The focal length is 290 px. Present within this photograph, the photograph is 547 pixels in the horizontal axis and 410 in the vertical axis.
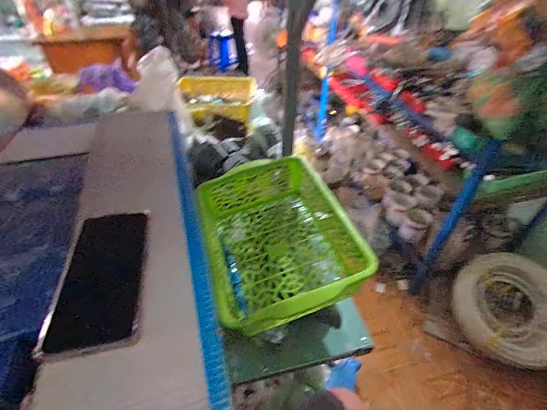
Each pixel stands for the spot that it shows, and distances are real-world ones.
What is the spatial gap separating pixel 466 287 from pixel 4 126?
1.71 meters

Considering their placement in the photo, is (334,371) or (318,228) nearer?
(318,228)

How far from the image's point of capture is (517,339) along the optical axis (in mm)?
1040

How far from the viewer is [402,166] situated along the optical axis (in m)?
1.70

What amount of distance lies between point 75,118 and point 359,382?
4.006 ft

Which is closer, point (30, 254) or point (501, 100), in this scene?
point (30, 254)

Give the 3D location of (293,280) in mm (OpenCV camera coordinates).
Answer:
(33, 124, 472)

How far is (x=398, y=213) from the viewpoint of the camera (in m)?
1.40

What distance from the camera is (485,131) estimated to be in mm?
862

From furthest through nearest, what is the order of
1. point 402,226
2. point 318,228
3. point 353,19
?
point 353,19 > point 402,226 > point 318,228

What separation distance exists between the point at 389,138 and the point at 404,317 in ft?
3.67

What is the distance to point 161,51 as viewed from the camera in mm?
773

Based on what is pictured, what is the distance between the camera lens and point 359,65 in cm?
162.2

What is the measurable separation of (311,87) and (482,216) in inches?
67.23

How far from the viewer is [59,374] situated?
0.24 metres

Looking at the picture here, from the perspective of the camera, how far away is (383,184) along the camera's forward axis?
1613mm

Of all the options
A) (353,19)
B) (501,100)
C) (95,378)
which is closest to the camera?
(95,378)

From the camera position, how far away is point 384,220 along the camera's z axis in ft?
4.77

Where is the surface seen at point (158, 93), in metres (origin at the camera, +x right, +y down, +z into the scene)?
(-0.301, -0.292, 0.755)

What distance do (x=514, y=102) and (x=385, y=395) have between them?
1.02 m

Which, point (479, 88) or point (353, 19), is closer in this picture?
point (479, 88)

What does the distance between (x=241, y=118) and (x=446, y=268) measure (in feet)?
3.51

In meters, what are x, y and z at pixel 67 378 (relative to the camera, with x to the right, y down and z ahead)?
(-0.166, 0.140, 0.232)
